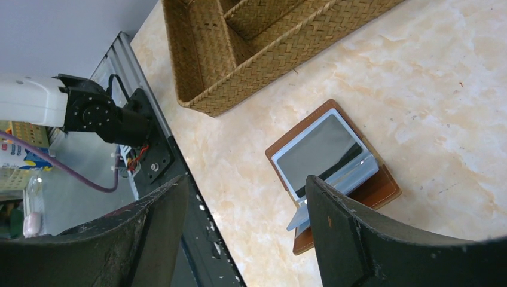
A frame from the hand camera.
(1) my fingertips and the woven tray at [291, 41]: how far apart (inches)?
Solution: 7.6in, roughly.
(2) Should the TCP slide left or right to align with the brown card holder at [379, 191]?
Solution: The answer is right.
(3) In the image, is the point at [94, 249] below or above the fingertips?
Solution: The point at [94, 249] appears below the fingertips in the image.
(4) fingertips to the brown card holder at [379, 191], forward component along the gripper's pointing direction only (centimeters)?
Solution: 4.2cm more.
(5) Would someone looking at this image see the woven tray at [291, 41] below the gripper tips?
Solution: No.
